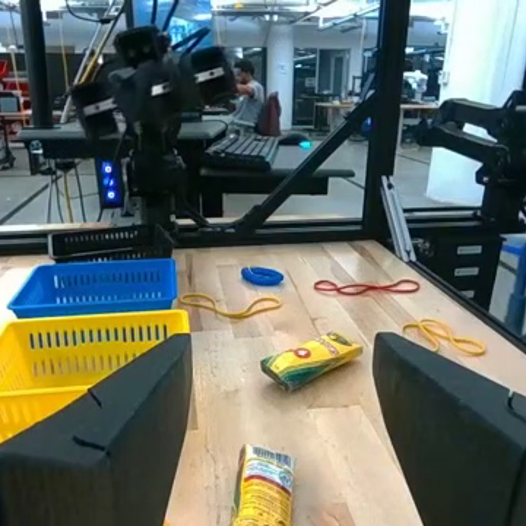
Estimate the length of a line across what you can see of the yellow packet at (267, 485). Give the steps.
Real span ≈ 3.2 cm
Opposite edges: (236, 484), (291, 486)
Span in pixels = √((291 - 236)² + (486 - 484)²) = 55 px
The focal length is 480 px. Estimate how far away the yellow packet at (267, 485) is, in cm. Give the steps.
Depth = focal length · real span / span in pixels = 480 · 3.2 / 55 = 27.9 cm
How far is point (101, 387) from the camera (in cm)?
7.6
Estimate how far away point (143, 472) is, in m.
0.07
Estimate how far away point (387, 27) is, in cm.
67.6
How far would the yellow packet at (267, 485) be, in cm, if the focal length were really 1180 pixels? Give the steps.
Depth = focal length · real span / span in pixels = 1180 · 3.2 / 55 = 68.7 cm
